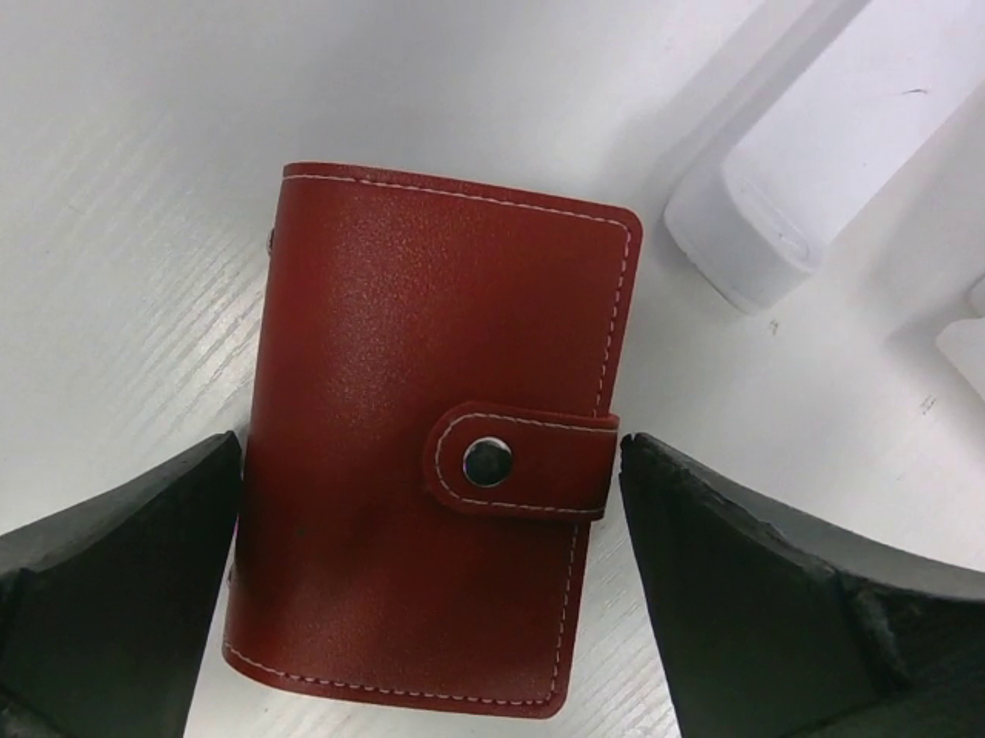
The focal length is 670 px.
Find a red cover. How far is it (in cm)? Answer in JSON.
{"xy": [450, 285], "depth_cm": 12.4}
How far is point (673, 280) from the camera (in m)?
0.153
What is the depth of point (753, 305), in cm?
13.1
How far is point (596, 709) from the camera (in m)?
0.161
